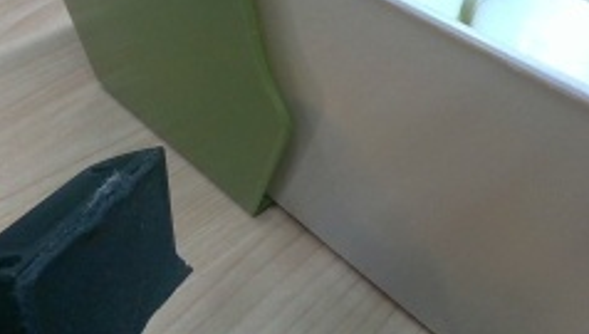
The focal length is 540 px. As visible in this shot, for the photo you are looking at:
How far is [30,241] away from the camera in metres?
0.069

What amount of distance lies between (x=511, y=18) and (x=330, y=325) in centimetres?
11.0

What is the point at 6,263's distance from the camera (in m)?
0.066

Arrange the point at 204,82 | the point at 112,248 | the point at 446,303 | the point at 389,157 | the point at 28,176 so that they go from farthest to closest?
the point at 28,176
the point at 204,82
the point at 446,303
the point at 389,157
the point at 112,248

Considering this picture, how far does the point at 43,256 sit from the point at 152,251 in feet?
0.082

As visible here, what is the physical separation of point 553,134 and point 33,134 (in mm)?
235

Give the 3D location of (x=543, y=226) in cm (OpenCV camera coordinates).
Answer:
(4.3, 1.0, 8.7)

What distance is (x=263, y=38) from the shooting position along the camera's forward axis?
5.41 inches

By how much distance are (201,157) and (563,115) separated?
16.0cm

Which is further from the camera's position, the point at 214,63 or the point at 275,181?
the point at 275,181

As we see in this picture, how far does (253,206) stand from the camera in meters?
0.200

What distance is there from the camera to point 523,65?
73 mm

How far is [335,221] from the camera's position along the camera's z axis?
17.3 cm

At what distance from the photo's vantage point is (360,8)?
0.092 meters

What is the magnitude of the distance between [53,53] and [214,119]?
0.517ft

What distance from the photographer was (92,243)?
7.5 cm

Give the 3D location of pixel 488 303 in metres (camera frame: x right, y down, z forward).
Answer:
(0.046, 0.032, 0.122)

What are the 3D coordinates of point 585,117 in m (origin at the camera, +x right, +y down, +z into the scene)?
(0.040, -0.007, 0.069)

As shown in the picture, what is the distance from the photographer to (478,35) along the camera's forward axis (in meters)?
0.077

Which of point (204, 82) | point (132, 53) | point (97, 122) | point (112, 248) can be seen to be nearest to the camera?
point (112, 248)

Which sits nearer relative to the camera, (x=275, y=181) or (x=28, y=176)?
(x=275, y=181)

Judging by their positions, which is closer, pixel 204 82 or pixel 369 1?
pixel 369 1

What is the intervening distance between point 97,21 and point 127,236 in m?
0.161
